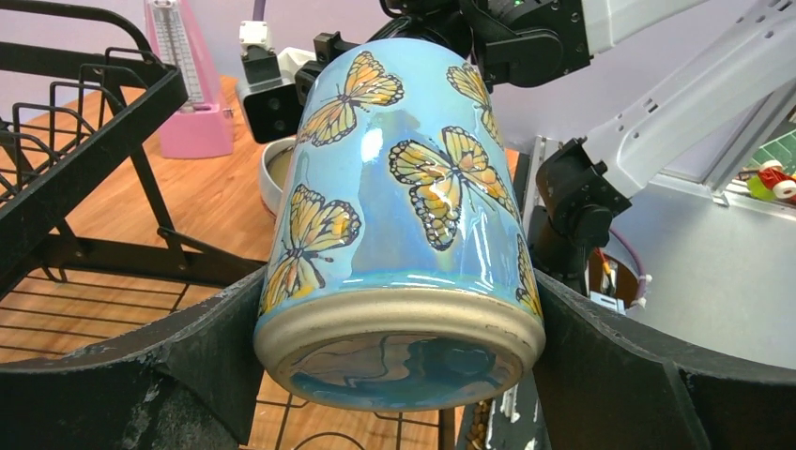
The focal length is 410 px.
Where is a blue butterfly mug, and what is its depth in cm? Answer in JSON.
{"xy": [399, 328], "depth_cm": 8.5}
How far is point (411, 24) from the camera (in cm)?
28.1
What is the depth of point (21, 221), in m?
0.14
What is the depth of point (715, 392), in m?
0.06
